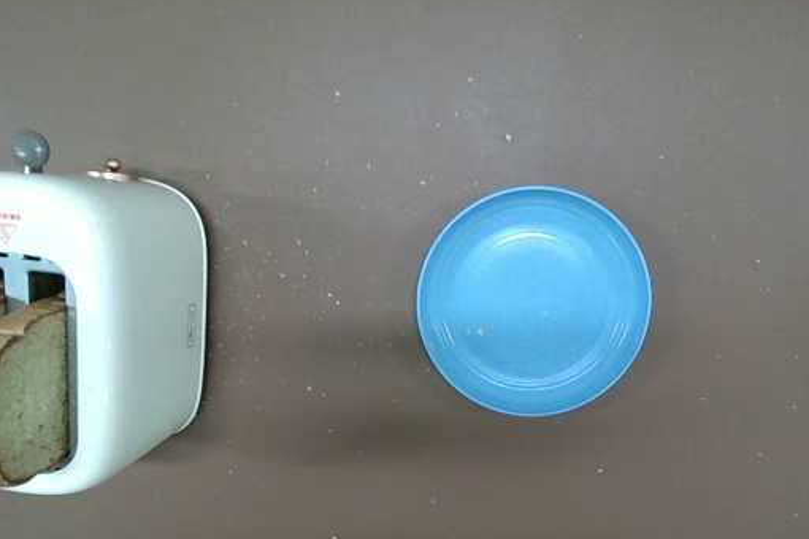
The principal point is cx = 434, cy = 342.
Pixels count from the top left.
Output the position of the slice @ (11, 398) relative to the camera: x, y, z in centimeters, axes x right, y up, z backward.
(-25.2, -3.3, -36.3)
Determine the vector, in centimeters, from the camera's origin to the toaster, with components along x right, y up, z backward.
(-21.5, 7.0, -40.4)
